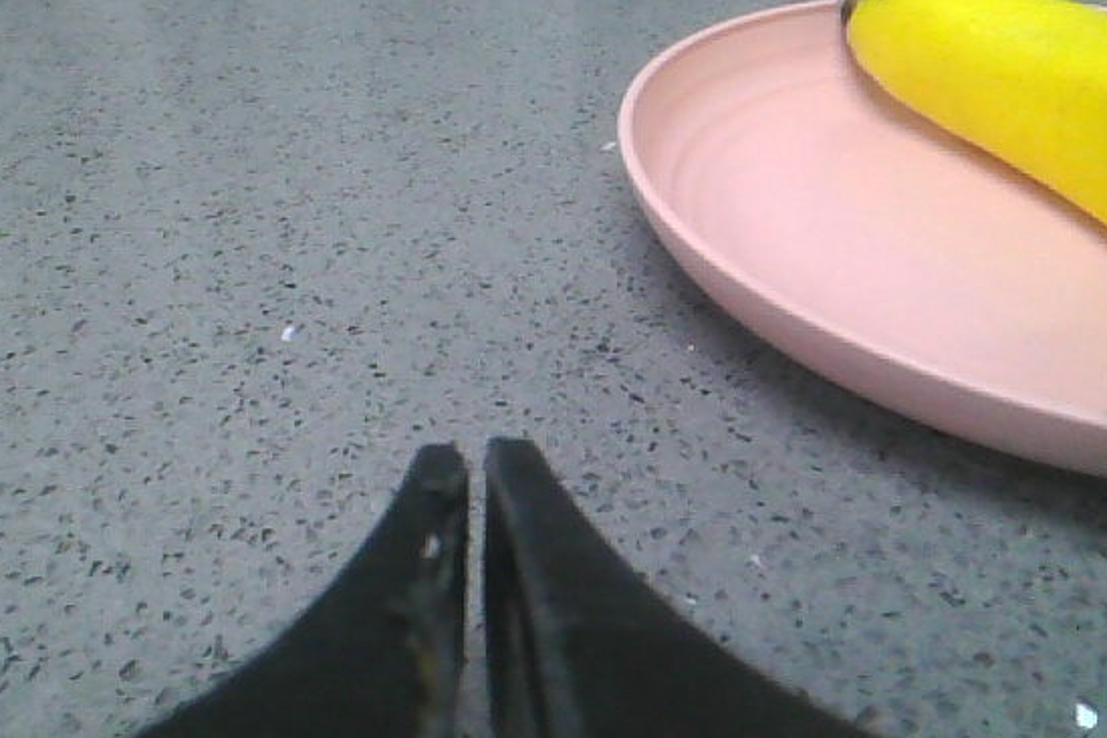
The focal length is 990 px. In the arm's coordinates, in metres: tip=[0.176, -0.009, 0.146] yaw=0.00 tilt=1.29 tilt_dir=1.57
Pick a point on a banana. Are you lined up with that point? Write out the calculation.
Banana: pixel (1007, 65)
Going straight down, the gripper lands at: (454, 736)
Gap right in the picture ≈ 0.131 m
Gap up in the picture ≈ 0.152 m
Picture right, in the arm's axes = (cos(yaw), sin(yaw)) = (cos(0.00), sin(0.00)) = (1.000, 0.000)
Picture up, in the arm's axes = (-sin(yaw), cos(yaw)) = (0.000, 1.000)
Move = gap right * picture right + gap up * picture up = 0.131 * (1.000, 0.000) + 0.152 * (0.000, 1.000) = (0.131, 0.152) m
New position = tip + move = (0.176, -0.009) + (0.131, 0.152) = (0.307, 0.143) m
Distance to move = sqrt(0.131^2 + 0.152^2) = 0.201 m
Lined up (within 0.02 m)? 0.201 >= 0.02, so no
